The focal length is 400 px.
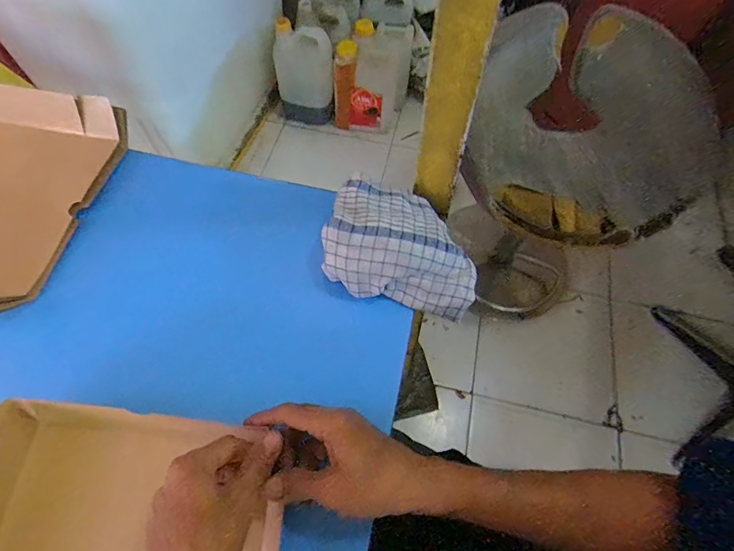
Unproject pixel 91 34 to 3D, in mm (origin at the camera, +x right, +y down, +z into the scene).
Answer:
(-610, -534, 885)

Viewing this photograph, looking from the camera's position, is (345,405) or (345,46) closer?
(345,405)

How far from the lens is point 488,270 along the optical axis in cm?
144.3

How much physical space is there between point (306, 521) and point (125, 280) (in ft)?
1.608

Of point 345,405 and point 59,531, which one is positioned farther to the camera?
point 345,405

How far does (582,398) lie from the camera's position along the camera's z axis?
1179 mm

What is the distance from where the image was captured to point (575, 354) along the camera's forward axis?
1.247m

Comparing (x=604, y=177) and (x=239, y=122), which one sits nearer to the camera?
(x=604, y=177)

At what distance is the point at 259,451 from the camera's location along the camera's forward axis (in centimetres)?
31.7

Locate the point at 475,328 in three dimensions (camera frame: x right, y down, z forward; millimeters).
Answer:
(326, 158, 1219)

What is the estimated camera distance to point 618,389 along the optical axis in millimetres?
1206

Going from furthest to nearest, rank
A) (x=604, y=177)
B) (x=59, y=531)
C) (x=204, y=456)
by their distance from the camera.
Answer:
(x=604, y=177), (x=59, y=531), (x=204, y=456)

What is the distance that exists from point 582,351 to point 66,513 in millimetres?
1288

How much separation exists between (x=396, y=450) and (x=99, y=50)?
3.587 ft

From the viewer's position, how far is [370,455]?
306 mm

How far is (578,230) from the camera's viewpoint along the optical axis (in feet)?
2.832

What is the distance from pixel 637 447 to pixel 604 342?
0.970 ft

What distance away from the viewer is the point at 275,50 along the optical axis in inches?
51.45

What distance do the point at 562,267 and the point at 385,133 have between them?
2.428ft

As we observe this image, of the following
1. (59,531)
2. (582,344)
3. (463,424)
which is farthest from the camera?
(582,344)

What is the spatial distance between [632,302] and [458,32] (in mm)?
1321

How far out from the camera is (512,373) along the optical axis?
1175mm

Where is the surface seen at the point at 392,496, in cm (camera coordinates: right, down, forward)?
(1.8, 16.2, 29.6)
